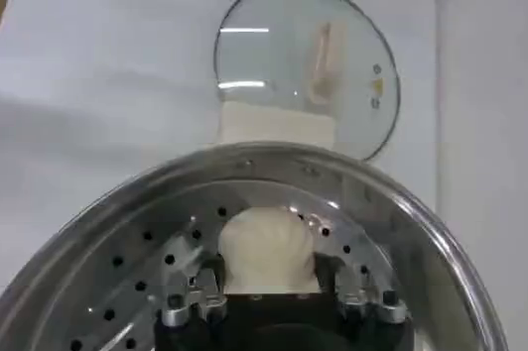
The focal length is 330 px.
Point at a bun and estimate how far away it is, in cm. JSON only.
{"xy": [266, 251], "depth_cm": 18.3}
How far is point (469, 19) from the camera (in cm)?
49.5
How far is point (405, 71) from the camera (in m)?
0.508
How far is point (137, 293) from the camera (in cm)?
21.2
